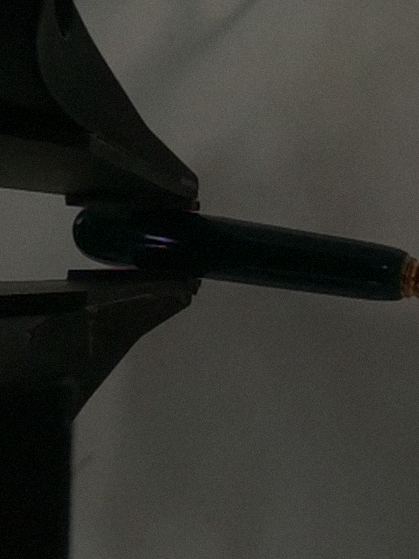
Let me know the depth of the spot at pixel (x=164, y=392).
7.7 in

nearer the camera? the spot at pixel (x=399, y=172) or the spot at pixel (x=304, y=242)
the spot at pixel (x=304, y=242)

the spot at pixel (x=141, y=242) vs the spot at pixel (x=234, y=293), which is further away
the spot at pixel (x=234, y=293)

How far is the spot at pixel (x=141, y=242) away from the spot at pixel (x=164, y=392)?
2.5 in

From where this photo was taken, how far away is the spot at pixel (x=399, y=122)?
6.1 in

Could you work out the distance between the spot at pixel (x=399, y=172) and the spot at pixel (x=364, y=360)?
1.9 in

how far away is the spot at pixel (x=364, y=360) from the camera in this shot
6.3 in

